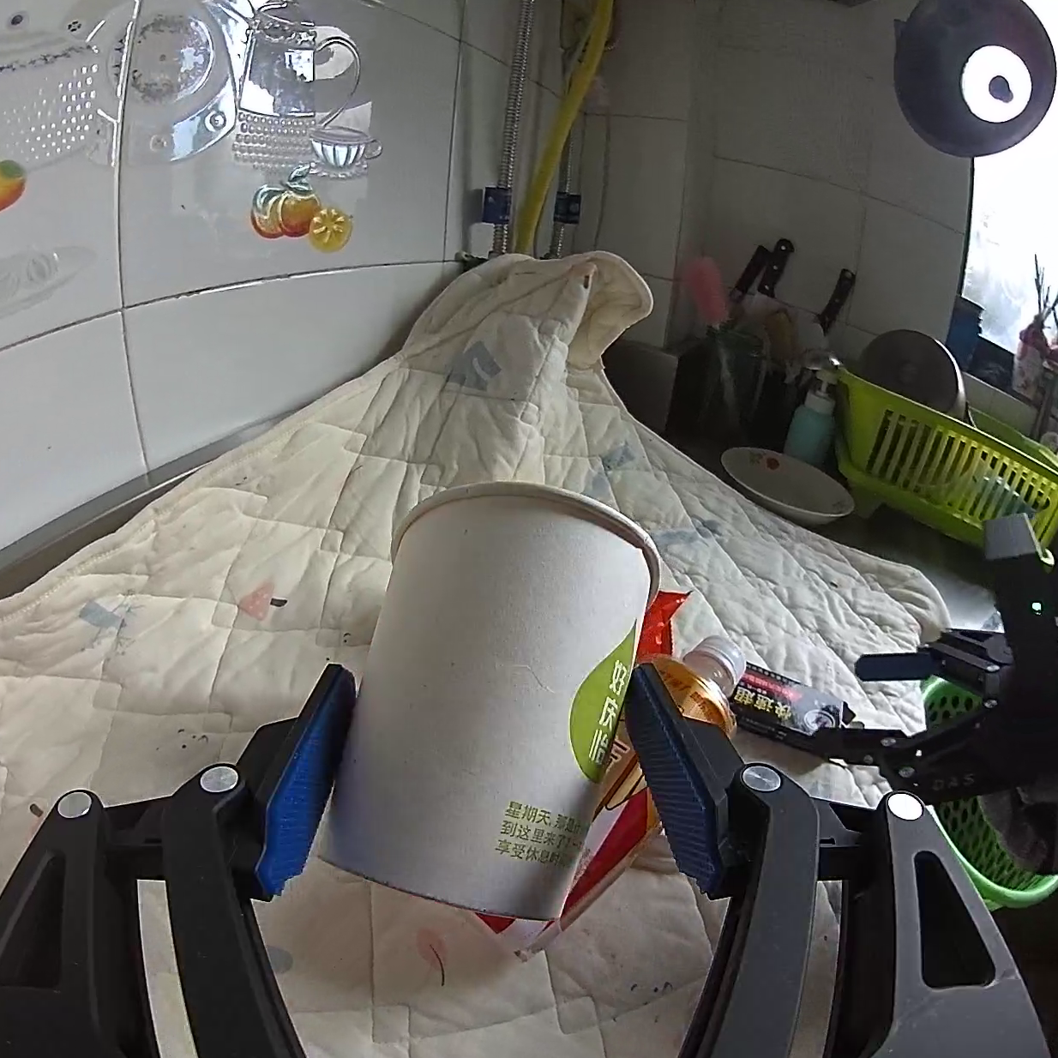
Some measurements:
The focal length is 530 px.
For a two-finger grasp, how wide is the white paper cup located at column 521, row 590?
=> 50 mm
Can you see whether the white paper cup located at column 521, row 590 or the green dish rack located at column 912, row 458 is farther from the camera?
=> The green dish rack
